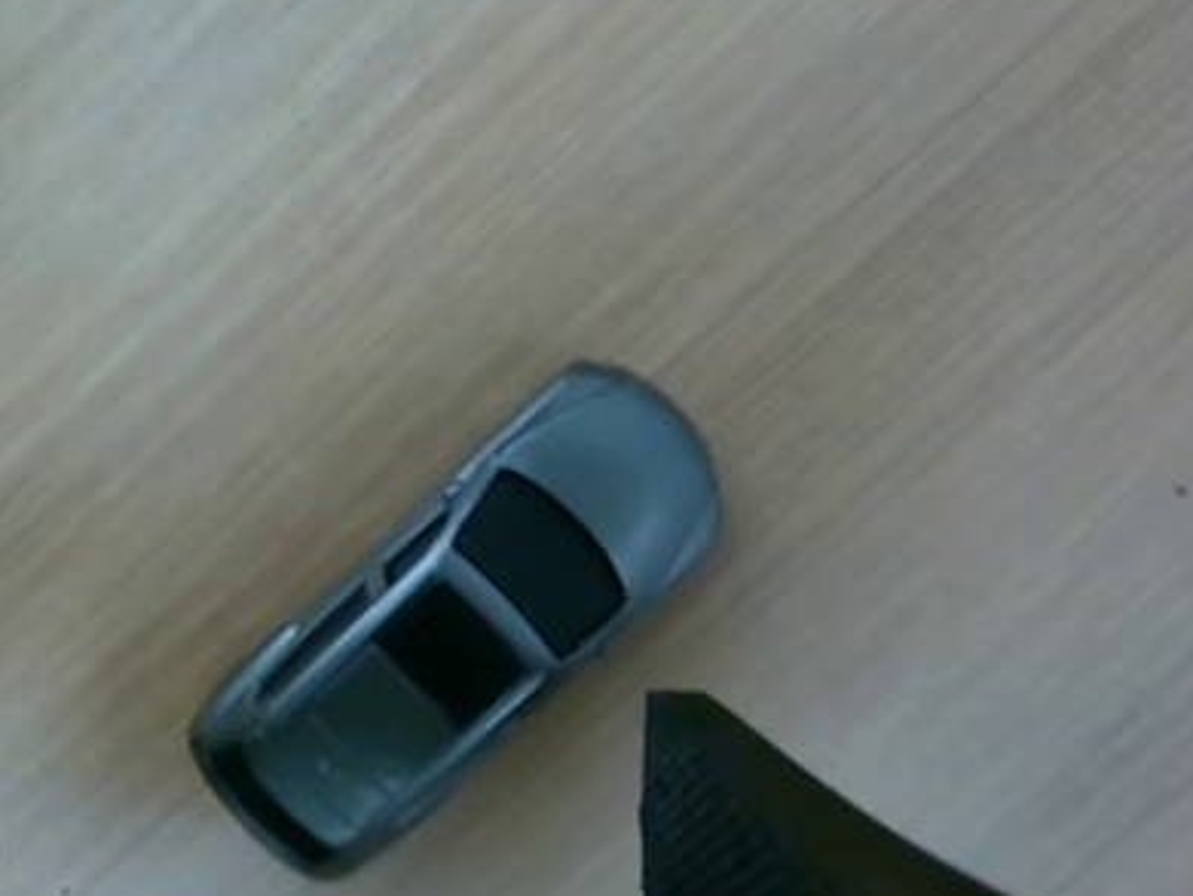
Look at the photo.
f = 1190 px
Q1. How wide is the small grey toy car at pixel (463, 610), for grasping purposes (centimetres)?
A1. approximately 2 cm

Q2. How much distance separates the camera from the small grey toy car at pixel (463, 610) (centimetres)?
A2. approximately 12 cm

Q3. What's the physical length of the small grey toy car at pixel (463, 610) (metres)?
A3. approximately 0.06 m

